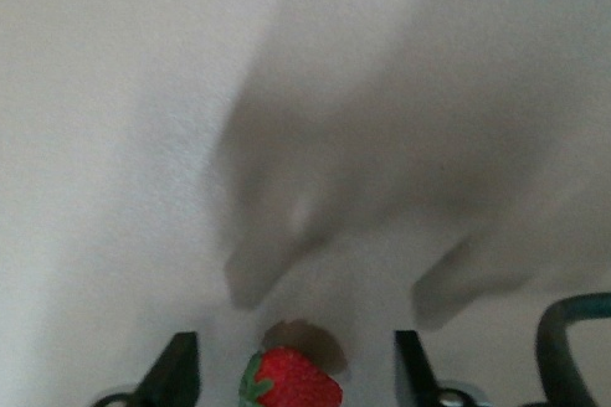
Gripper-view vertical move to the red strawberry: down
the red strawberry depth (from camera): 15.7 cm
the red strawberry lateral offset from jaws: left 0.2 cm
